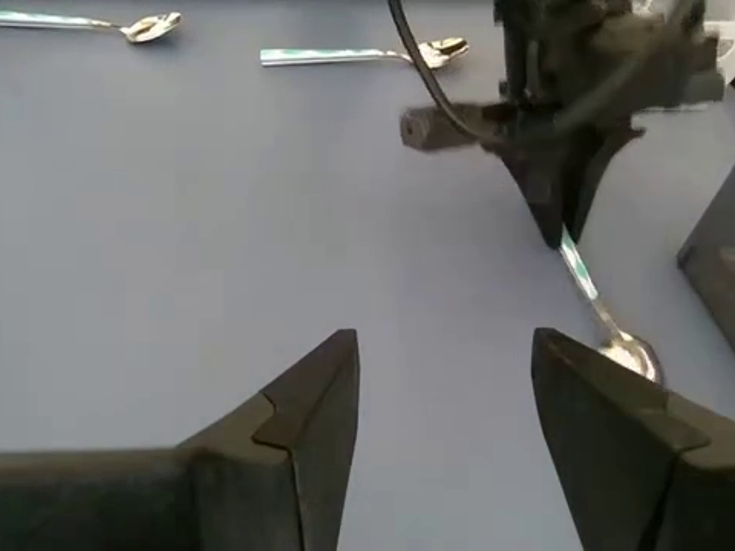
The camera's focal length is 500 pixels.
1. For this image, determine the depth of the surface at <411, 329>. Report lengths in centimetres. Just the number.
29.5
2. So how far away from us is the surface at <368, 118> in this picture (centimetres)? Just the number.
39.9
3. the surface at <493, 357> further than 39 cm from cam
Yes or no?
no
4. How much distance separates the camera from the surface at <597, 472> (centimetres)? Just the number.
7.6
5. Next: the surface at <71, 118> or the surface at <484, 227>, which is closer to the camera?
surface at <484, 227>
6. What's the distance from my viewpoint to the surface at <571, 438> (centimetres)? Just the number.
8.5
